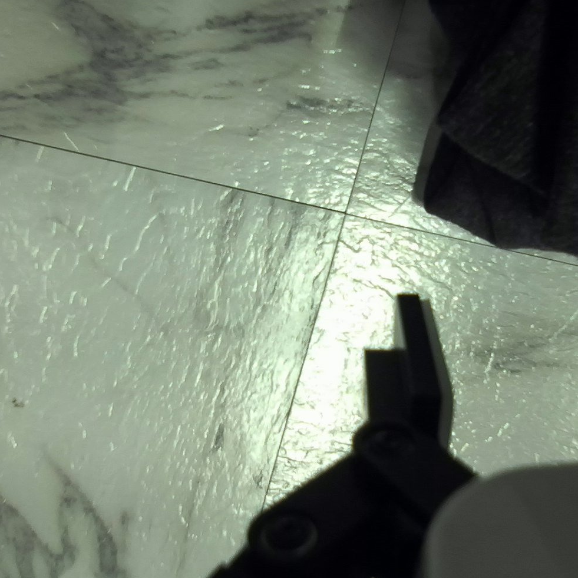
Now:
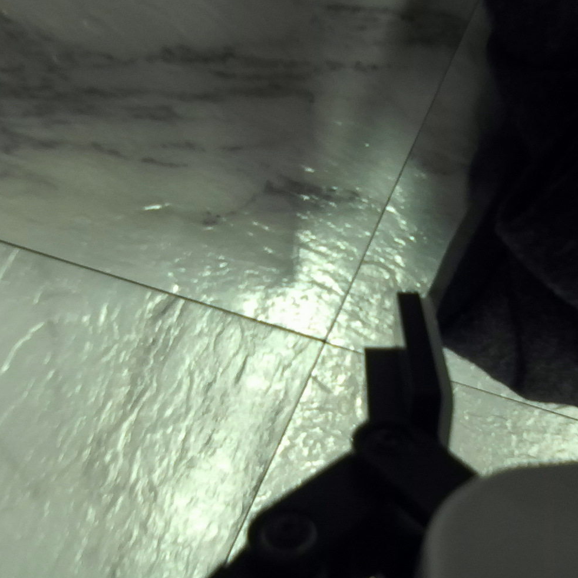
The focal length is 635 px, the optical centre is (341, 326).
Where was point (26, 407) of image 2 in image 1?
[153, 273]
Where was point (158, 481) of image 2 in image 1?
[244, 322]
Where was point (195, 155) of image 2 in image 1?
[237, 89]
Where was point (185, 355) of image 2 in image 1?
[249, 230]
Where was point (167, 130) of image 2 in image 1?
[216, 75]
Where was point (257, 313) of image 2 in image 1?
[294, 196]
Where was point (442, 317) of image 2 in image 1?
[430, 186]
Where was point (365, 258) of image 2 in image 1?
[366, 148]
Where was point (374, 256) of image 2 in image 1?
[372, 146]
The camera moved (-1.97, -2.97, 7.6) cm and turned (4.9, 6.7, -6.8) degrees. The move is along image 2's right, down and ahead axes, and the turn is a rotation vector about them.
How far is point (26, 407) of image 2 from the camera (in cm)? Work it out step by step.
In image 1: (153, 273)
Lens distortion: small
With the camera's turn undone = (153, 273) rotated by (-4.9, -6.7, 6.8) degrees = (75, 299)
Parallax in y = 299 - 407 = -108 px
Pixels from centre = 299 - 326 = -27 px
Depth = (focal length × move down - pixels from centre × move ahead) / parallax = (635 × (-2.97) - (-27) × 7.6) / (-108) = (-1885.95 - (-205.2)) / (-108) = -1680.75 / (-108) = 15.6 cm
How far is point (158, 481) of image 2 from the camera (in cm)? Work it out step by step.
In image 1: (244, 322)
Lens distortion: small
With the camera's turn undone = (244, 322) rotated by (-4.9, -6.7, 6.8) degrees = (164, 361)
Parallax in y = 361 - 481 = -120 px
Pixels from centre = 361 - 326 = 35 px
Depth = (focal length × move down - pixels from centre × move ahead) / parallax = (635 × (-2.97) - 35 × 7.6) / (-120) = (-1885.95 - 266) / (-120) = -2151.95 / (-120) = 17.9 cm
